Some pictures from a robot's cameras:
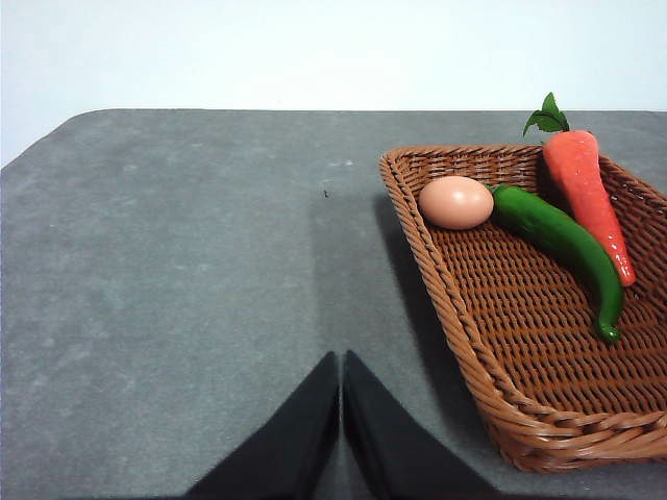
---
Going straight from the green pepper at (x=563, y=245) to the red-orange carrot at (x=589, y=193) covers 5 cm.
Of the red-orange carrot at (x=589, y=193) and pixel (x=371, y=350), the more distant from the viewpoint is the red-orange carrot at (x=589, y=193).
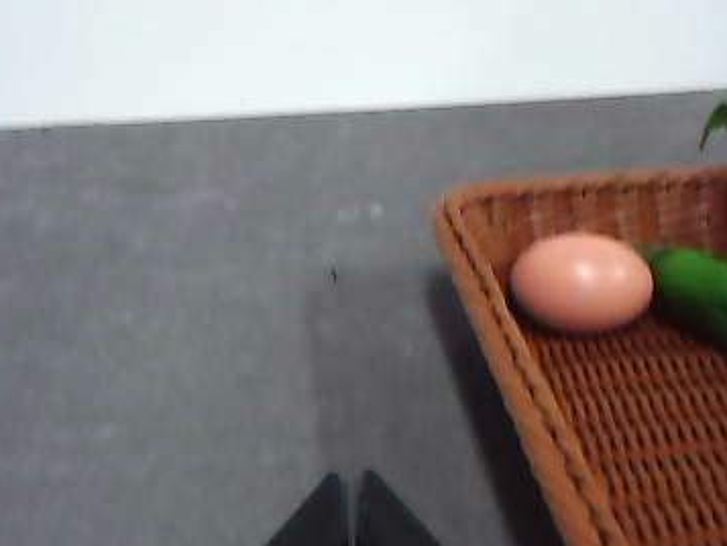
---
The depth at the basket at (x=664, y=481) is 32 cm.
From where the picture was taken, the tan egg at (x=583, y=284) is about 39 cm away.
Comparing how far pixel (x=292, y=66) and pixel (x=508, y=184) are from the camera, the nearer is pixel (x=508, y=184).
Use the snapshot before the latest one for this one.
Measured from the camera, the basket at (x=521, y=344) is 29 cm away.
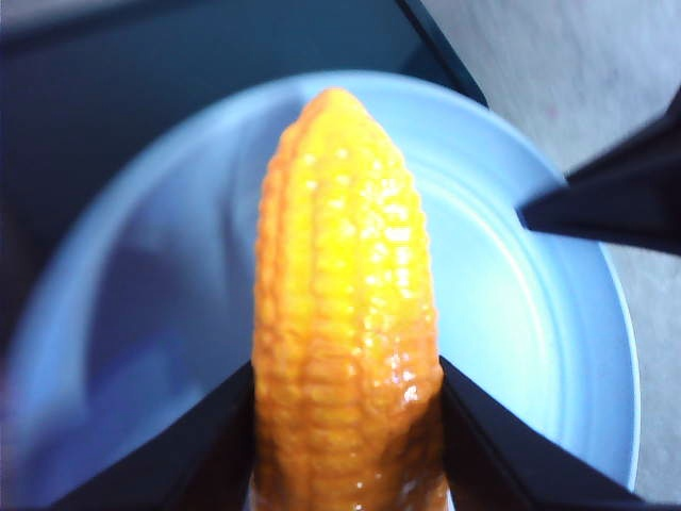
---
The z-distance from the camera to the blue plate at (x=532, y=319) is 23 cm.
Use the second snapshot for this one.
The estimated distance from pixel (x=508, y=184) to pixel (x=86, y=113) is 42 cm.
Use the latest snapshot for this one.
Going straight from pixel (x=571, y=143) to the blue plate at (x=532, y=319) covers 19 cm.
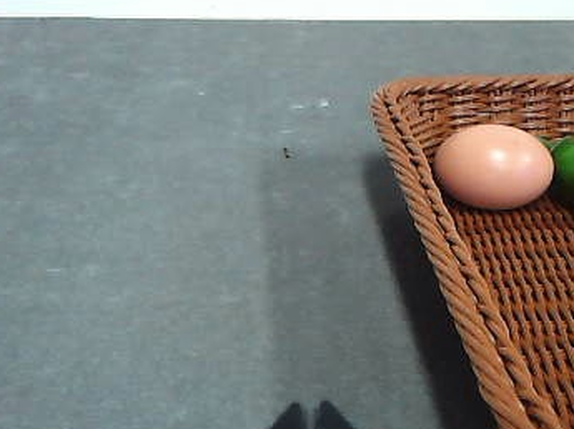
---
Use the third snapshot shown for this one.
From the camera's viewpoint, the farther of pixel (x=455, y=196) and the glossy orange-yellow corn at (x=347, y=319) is pixel (x=455, y=196).
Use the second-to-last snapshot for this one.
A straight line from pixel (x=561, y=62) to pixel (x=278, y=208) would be 37 cm long.
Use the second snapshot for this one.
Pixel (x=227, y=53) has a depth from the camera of 72 cm.
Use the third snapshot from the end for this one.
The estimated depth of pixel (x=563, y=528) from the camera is 24 cm.
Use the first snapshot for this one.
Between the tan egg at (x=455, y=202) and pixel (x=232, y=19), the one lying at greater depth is pixel (x=232, y=19).
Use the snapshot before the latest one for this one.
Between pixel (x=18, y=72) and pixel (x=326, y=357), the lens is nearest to pixel (x=326, y=357).
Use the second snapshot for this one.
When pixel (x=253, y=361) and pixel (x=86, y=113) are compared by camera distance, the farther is pixel (x=86, y=113).
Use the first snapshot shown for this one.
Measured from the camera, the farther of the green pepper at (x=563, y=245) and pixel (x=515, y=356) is the green pepper at (x=563, y=245).
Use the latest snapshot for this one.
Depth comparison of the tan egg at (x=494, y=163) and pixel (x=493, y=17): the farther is pixel (x=493, y=17).
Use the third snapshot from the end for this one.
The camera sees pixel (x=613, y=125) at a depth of 70 cm.
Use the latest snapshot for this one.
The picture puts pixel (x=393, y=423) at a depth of 28 cm.
